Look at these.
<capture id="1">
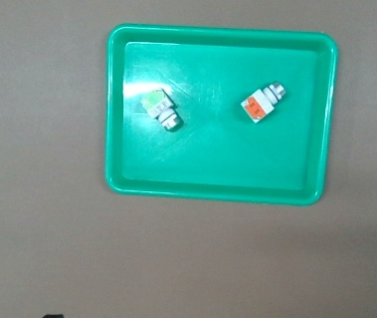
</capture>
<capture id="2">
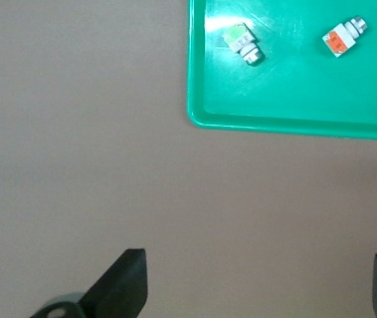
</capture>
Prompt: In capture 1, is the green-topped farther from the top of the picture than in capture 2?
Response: yes

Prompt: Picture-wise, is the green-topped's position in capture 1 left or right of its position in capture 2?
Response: left

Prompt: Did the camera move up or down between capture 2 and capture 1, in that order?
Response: up

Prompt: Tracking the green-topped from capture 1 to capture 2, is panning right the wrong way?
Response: no

